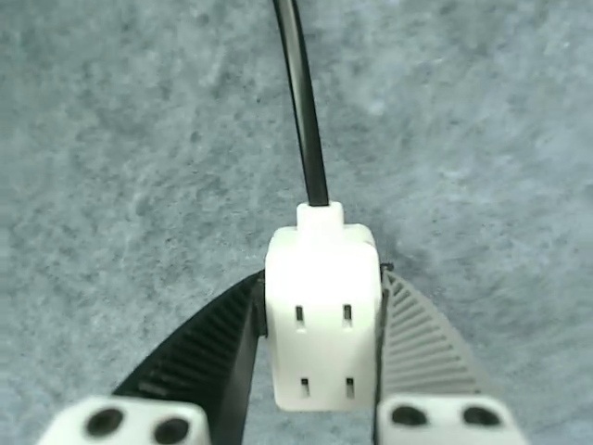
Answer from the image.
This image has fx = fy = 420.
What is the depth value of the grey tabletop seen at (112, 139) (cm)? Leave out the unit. 12.2
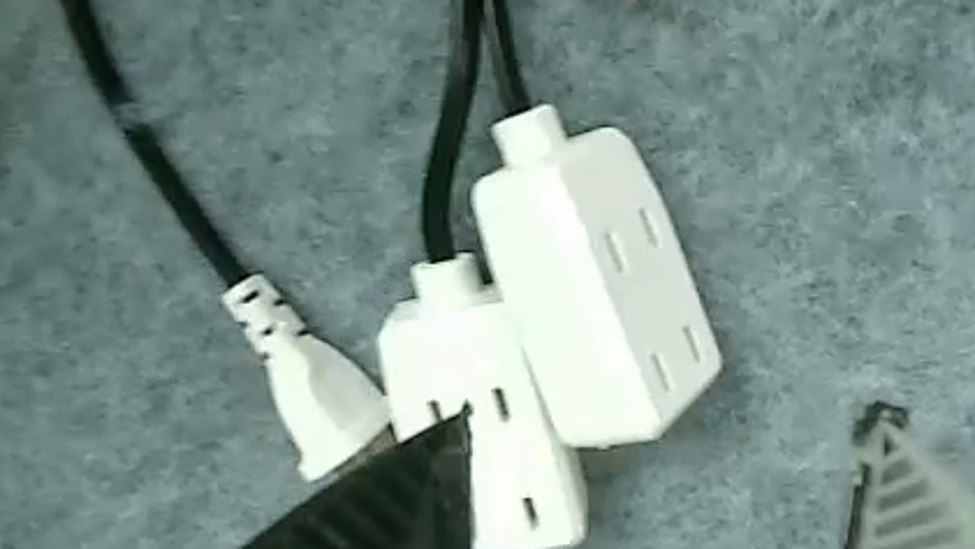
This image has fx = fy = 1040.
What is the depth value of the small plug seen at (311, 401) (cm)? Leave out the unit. 19.2
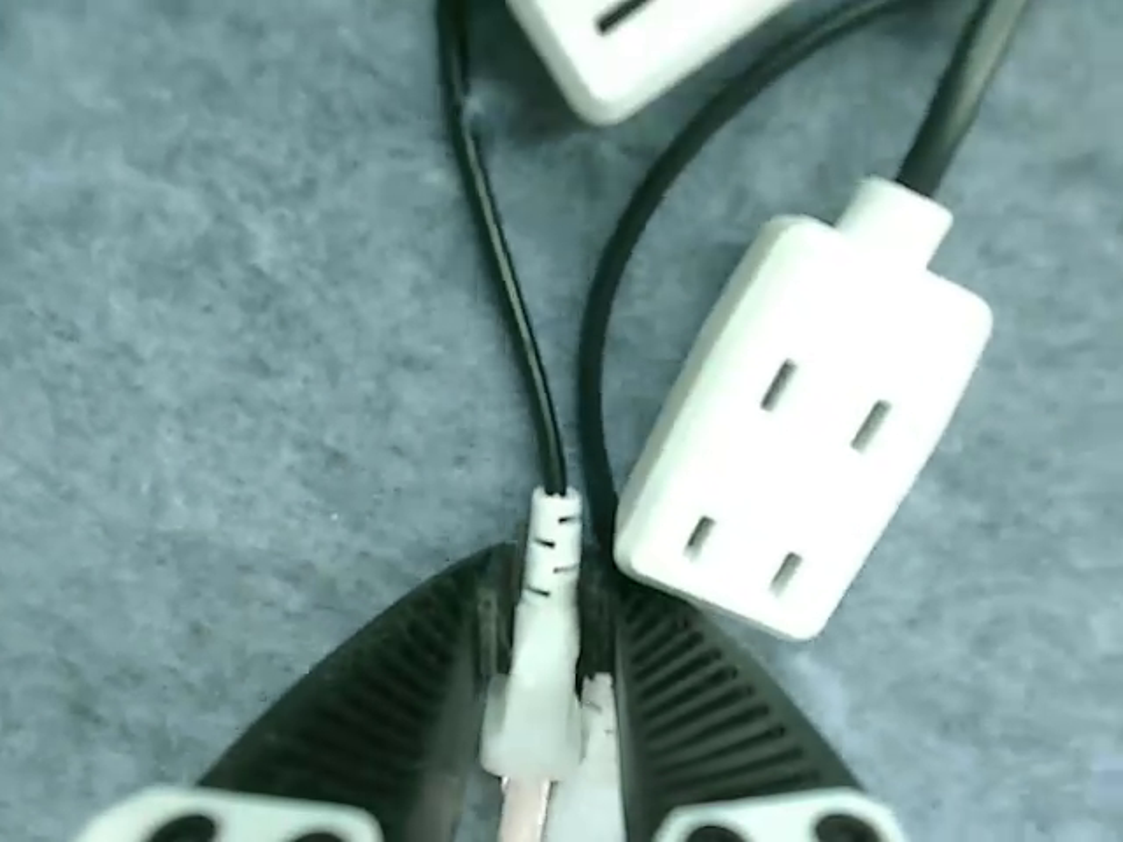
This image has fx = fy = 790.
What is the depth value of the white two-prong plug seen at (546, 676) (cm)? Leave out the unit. 11.5
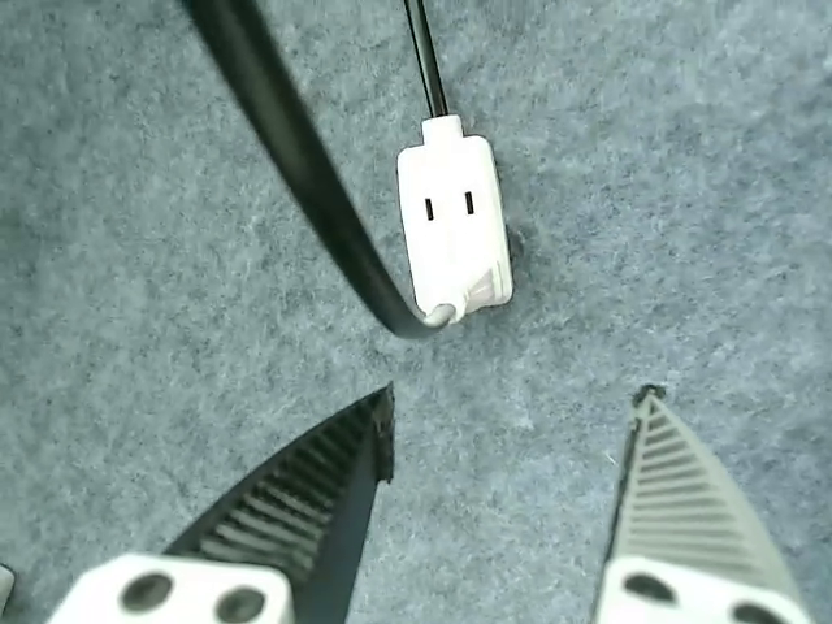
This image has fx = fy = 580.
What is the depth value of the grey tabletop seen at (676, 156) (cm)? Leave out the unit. 17.7
